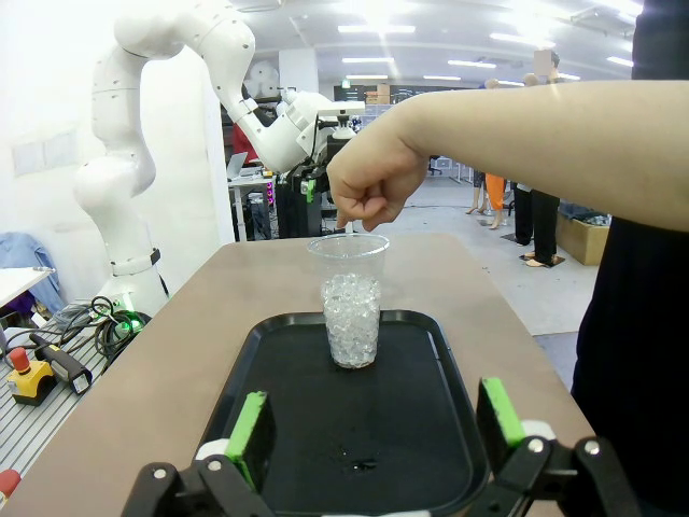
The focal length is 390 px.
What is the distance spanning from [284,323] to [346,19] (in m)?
4.992

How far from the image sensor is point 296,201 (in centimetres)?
300.7

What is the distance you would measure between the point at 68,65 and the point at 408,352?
2289 millimetres

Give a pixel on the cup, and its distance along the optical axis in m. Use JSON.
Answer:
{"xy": [352, 303], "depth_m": 0.411}

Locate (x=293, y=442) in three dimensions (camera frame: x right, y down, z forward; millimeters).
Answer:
(-41, 158, 338)

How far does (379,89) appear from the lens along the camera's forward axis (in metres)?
5.065

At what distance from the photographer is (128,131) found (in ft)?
2.331

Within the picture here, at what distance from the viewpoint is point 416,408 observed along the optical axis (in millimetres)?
366

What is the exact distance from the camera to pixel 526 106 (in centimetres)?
23.0

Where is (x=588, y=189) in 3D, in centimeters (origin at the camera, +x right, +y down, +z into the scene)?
(16.6, -5.4, 22.0)

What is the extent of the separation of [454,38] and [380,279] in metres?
5.513

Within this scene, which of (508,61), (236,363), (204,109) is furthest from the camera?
(508,61)

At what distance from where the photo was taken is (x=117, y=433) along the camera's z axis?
347 mm

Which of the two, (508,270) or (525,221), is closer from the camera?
(508,270)

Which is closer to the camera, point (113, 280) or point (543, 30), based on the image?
point (113, 280)

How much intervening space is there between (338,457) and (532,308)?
8.001 ft

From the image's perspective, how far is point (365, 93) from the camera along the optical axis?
5.074 m

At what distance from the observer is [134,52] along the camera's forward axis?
617mm
